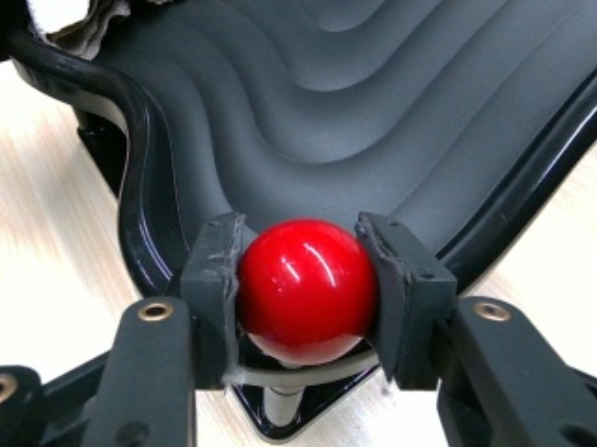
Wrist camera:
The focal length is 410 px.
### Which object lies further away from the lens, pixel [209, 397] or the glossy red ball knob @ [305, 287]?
pixel [209, 397]

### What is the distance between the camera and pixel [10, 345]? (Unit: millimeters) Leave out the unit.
207

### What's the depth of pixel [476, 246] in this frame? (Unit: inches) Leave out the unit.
5

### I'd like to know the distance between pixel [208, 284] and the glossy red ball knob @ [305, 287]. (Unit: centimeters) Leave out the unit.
2

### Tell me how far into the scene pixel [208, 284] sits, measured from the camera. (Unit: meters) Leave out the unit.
0.07

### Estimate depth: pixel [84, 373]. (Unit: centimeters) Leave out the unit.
6

